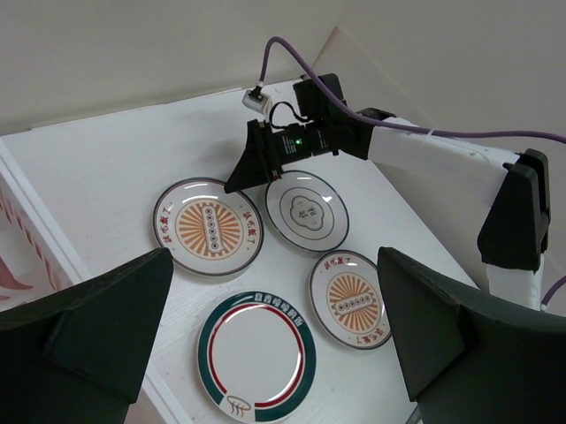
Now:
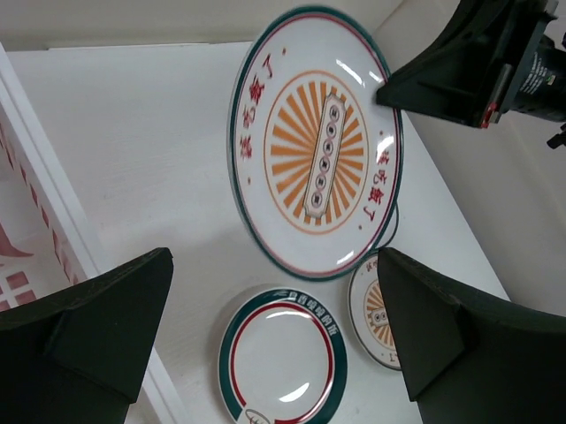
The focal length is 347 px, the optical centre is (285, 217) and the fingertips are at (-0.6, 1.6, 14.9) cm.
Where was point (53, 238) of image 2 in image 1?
[46, 268]
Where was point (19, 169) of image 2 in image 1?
[16, 219]
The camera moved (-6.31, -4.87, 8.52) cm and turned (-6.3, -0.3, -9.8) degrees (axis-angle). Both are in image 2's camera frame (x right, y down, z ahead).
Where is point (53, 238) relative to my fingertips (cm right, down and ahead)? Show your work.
Match in image 1: (46, 268)
Lens distortion: small
Corrected for the turn = (46, 268) rotated by (6.3, 0.3, 9.8) degrees = (48, 189)
Shift in y = 189 - 238 = -49 px
Pixels from centre = 189 - 217 = -28 px
Depth = (focal length · move down - pixels from centre · move ahead) / shift = (347 · (-4.87) - (-28) · 8.52) / (-49) = (-1689.89 - (-238.56)) / (-49) = -1451.33 / (-49) = 29.6 cm
Right of the camera ≈ -20.1 cm
Down from the camera ≈ 1.8 cm
From the fingertips = (right, down, depth) - fingertips = (-20.1, 1.8, 29.6) - (-0.6, 1.6, 14.9) = (-19.5, 0.2, 14.7) cm
Is that point where the fingertips would close? no
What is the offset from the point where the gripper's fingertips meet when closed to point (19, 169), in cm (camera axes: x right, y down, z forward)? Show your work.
Match in image 1: (16, 219)
Lens distortion: small
Corrected for the turn = (16, 219) rotated by (6.3, 0.3, 9.8) degrees = (22, 135)
Shift in y = 135 - 169 = -34 px
Pixels from centre = 135 - 217 = -82 px
Depth = (focal length · move down - pixels from centre · move ahead) / shift = (347 · (-4.87) - (-82) · 8.52) / (-34) = (-1689.89 - (-698.64)) / (-34) = -991.25 / (-34) = 29.2 cm
Right of the camera ≈ -22.7 cm
Down from the camera ≈ -4.1 cm
From the fingertips = (right, down, depth) - fingertips = (-22.7, -4.1, 29.2) - (-0.6, 1.6, 14.9) = (-22.1, -5.7, 14.3) cm
Is that point where the fingertips would close? no
